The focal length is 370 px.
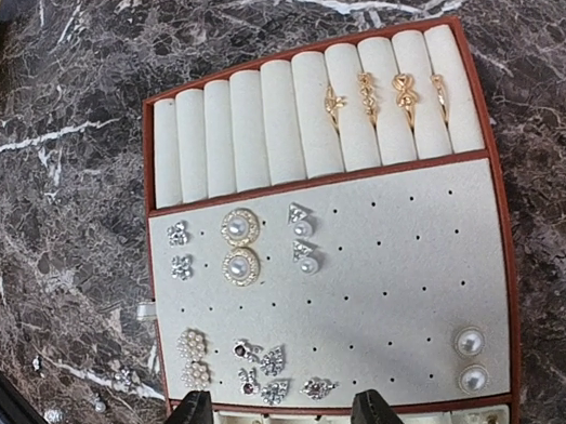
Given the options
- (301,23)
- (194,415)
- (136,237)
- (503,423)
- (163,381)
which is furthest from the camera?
(136,237)

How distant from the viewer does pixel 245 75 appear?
0.16 m

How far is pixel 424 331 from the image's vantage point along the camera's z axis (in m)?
0.12

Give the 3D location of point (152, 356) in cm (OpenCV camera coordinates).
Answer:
(-7.3, 8.1, 18.8)

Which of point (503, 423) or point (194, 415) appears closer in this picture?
point (194, 415)

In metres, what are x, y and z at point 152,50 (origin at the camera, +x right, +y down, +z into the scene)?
(-0.083, -0.104, 0.212)

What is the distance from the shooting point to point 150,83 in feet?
0.69

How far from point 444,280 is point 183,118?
0.441 ft

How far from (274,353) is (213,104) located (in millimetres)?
112

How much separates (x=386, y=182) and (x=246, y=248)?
6.1 cm

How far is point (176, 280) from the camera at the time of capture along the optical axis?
0.16m

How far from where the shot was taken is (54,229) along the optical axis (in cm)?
22.9

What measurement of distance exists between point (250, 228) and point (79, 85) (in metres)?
0.19

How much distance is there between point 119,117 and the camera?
0.21 metres

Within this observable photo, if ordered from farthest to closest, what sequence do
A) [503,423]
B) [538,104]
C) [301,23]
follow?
[301,23]
[538,104]
[503,423]

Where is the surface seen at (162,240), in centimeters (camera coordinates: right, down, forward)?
(-5.5, 1.3, 16.3)

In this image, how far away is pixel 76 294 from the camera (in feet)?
0.70

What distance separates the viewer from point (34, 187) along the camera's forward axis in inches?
9.61

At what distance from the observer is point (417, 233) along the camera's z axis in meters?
0.13

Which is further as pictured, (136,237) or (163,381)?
(136,237)

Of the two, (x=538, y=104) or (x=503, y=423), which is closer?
(x=503, y=423)

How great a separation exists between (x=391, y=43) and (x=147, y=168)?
0.414 feet
